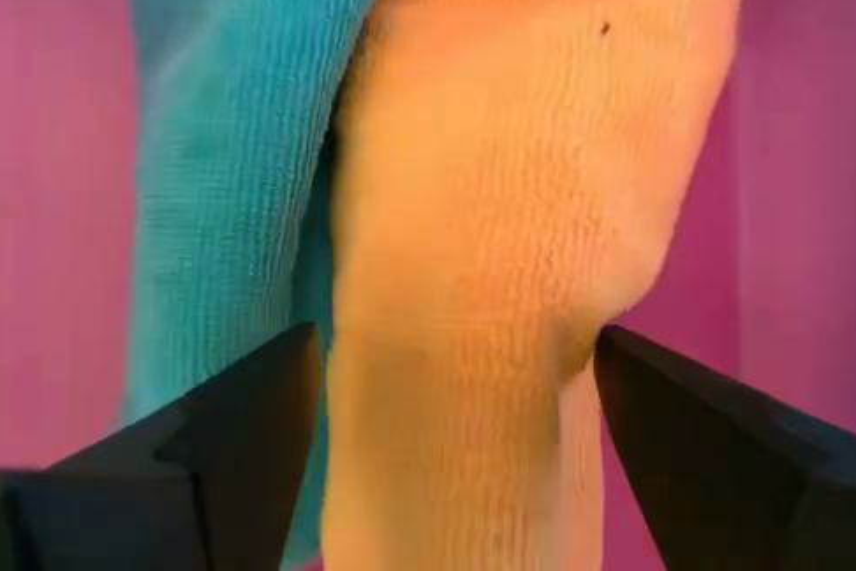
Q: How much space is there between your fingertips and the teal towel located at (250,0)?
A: 8 centimetres
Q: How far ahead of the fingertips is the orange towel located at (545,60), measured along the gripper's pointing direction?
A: 2 centimetres
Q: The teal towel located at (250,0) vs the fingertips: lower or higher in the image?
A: higher
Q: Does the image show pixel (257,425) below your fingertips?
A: yes
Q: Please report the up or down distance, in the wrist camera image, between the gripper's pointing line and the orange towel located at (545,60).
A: 5 centimetres up
